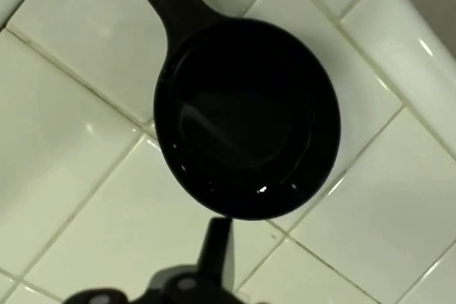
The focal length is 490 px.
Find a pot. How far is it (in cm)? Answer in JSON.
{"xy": [246, 119], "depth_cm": 25.8}
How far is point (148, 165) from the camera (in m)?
0.276
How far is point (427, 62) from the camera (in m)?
0.299
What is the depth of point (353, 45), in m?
0.283
